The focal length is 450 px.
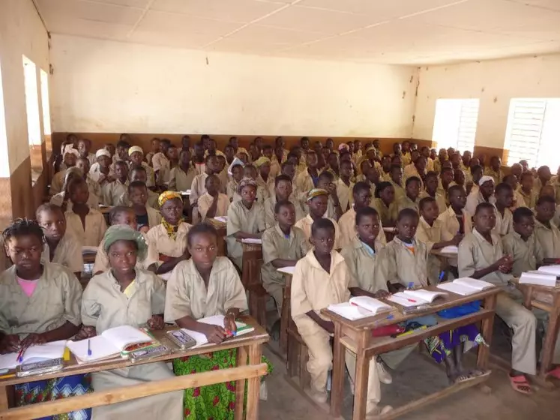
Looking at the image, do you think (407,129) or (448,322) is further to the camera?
(407,129)

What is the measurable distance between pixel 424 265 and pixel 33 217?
13.1 ft

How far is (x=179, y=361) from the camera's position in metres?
2.54

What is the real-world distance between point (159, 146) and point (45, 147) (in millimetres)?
2204

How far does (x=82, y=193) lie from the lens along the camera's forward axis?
4137 millimetres

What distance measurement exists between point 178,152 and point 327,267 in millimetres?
5897

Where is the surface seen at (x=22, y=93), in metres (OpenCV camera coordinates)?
(-2.56, -1.16, 4.46)

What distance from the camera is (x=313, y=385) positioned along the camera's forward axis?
119 inches

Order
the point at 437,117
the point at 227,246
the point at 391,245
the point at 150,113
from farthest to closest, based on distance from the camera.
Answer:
the point at 437,117
the point at 150,113
the point at 227,246
the point at 391,245

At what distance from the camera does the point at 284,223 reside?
156 inches

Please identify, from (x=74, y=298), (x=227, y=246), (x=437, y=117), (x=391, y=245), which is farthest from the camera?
(x=437, y=117)

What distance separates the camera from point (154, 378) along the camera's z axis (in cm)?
236

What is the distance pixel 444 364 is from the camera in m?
3.42

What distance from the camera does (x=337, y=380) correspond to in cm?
281

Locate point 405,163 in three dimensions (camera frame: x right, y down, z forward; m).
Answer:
(2.66, -0.98, 9.52)

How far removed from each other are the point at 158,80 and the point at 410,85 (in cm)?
664

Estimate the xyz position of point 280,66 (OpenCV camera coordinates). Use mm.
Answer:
(0, -3342, 10438)

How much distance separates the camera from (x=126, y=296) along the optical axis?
251cm

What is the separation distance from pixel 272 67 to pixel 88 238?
24.0ft

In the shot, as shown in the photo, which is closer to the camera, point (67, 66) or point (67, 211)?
point (67, 211)

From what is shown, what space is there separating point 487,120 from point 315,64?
4.12 metres

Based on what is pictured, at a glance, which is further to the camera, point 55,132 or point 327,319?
point 55,132

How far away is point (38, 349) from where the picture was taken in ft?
6.71
